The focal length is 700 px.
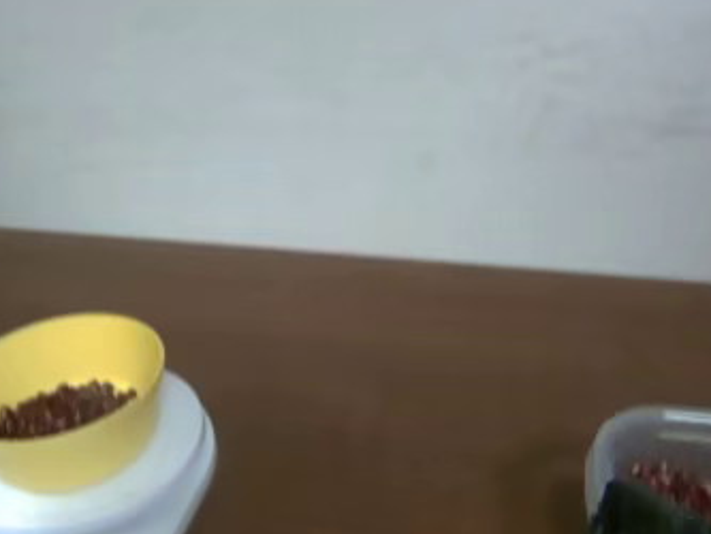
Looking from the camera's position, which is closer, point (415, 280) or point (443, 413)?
point (443, 413)

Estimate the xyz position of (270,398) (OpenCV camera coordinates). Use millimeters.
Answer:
(-60, 91, 482)

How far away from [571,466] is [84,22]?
55.6 cm

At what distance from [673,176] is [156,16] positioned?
464 mm

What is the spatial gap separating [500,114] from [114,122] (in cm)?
36.9

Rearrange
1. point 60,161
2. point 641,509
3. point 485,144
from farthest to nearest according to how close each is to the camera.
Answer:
point 60,161 > point 485,144 > point 641,509

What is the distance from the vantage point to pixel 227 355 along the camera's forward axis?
20.78 inches

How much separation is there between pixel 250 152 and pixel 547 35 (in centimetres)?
27.7

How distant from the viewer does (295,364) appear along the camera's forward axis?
0.52 m

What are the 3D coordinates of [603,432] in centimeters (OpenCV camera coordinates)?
(11.4, 7.7, 34.1)

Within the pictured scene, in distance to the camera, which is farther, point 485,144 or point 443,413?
point 485,144

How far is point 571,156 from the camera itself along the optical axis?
0.60 meters

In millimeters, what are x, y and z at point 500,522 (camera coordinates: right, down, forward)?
(77, 138, 390)

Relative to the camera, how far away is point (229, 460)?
0.43 meters

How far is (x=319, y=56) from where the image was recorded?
0.60m

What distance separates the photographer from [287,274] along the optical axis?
2.123 feet

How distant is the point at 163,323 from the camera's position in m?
0.57

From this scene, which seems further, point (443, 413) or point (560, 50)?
point (560, 50)

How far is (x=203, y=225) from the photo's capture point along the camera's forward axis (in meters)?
0.70

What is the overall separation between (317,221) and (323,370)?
205 mm

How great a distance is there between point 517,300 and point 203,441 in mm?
310

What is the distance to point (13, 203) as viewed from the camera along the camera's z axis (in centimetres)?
74.1

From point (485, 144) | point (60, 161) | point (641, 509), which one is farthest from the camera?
point (60, 161)
